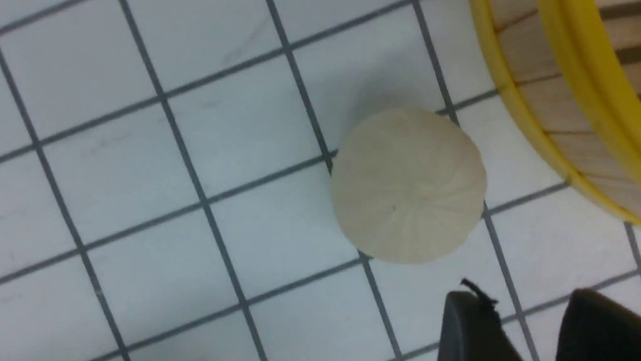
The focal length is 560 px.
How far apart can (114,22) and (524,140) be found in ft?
0.504

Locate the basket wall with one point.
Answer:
(588, 85)

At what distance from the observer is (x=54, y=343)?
0.692ft

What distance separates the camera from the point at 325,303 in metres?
0.213

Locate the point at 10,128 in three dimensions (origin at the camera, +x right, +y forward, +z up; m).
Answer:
(-0.112, 0.202, 0.019)

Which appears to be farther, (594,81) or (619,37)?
(619,37)

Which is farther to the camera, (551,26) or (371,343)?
(371,343)

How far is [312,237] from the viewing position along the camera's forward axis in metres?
0.211

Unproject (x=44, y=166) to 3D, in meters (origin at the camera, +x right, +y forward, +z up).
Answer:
(-0.100, 0.204, 0.005)

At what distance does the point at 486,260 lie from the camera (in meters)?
0.214

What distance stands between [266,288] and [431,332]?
65 mm

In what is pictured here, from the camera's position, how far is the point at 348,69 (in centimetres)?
20.5

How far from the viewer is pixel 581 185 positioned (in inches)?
7.81

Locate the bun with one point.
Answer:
(407,185)

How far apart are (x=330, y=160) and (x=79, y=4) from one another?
0.104 meters

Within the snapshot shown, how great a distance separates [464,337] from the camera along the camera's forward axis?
9.7 cm

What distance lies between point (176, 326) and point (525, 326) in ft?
0.434

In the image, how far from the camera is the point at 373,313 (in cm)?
21.5
